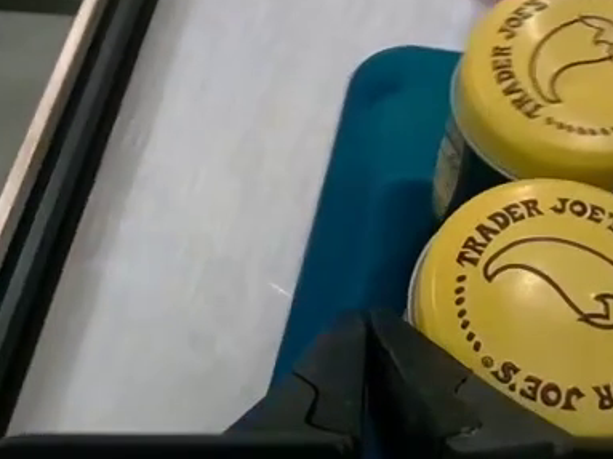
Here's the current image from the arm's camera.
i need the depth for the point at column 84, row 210 0.235 metres
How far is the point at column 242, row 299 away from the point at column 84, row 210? 0.086 metres
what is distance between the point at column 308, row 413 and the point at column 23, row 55 1.701 metres
